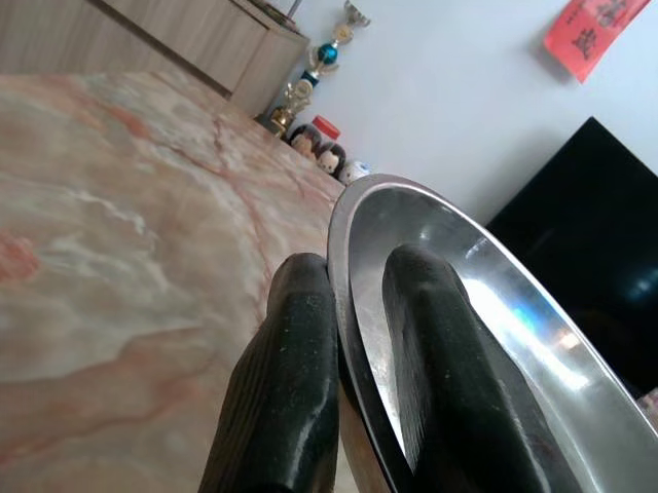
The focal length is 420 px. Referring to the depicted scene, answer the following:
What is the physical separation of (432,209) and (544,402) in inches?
4.29

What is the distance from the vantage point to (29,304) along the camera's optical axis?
22.5 centimetres

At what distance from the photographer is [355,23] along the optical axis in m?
1.31

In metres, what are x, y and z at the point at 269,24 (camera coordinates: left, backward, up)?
(0.127, -0.828, 0.446)

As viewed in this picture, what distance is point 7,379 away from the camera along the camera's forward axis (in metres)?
0.19

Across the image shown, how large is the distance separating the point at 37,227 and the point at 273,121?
1.10m

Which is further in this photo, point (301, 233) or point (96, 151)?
point (301, 233)

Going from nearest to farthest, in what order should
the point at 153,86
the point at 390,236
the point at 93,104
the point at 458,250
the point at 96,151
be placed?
the point at 390,236 → the point at 458,250 → the point at 96,151 → the point at 93,104 → the point at 153,86

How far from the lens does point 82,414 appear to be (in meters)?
0.20

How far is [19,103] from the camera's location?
36.9cm

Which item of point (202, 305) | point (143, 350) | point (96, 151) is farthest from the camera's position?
point (96, 151)

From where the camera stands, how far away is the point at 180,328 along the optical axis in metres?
0.28

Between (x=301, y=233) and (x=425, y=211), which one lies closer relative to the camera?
(x=425, y=211)

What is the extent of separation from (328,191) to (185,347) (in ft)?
1.67

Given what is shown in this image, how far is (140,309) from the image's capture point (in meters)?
0.27

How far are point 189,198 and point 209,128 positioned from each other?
234 millimetres

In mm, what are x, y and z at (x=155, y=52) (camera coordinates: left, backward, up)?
(374, -871, 409)

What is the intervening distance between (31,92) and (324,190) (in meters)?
0.44

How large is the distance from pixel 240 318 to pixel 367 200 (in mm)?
215

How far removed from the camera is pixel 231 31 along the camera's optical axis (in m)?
0.84

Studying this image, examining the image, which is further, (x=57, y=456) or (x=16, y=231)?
(x=16, y=231)

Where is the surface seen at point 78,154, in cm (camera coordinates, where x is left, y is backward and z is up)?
(22.3, -36.2, 8.1)

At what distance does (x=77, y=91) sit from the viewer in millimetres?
452
